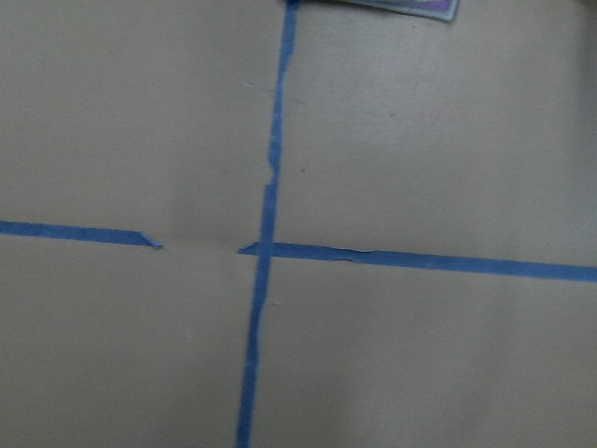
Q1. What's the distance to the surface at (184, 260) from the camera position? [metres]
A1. Looks like 0.305 m.

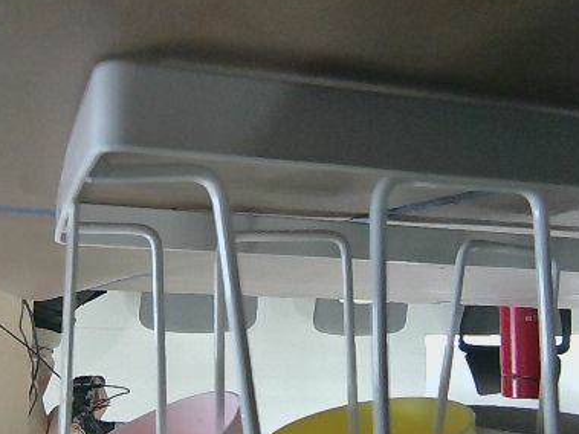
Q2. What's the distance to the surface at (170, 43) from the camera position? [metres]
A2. Looks like 0.107 m.

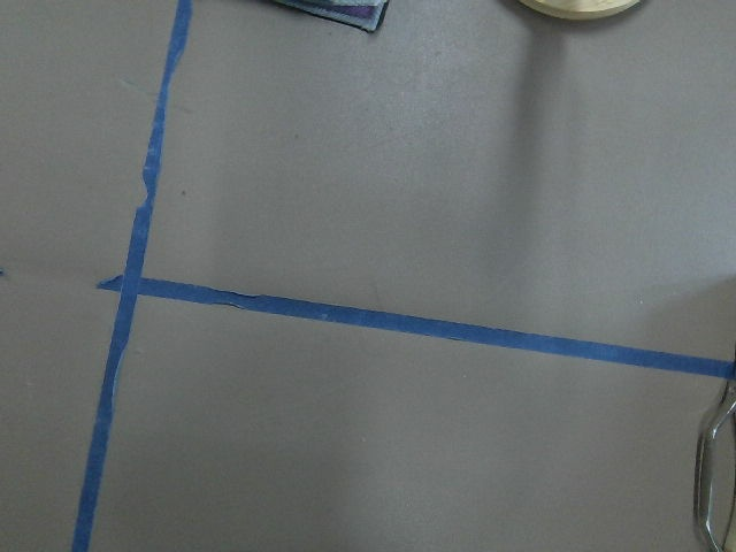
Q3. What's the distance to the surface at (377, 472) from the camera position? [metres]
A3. Looks like 0.301 m.

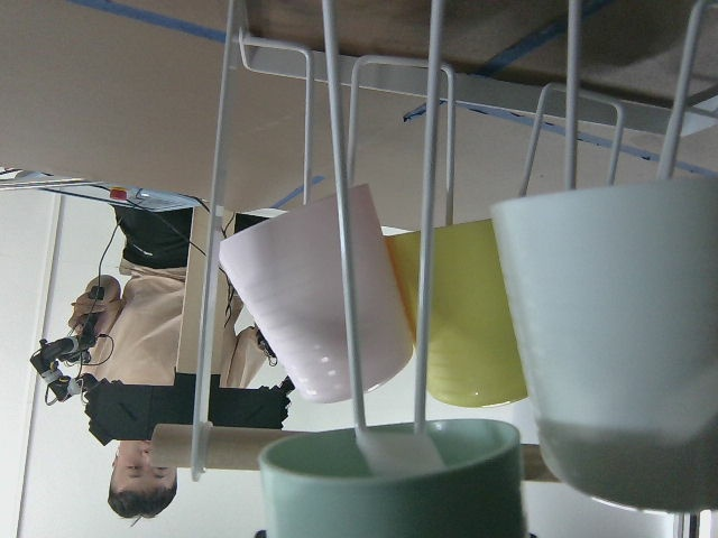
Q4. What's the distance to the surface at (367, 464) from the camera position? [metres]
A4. Looks like 0.162 m.

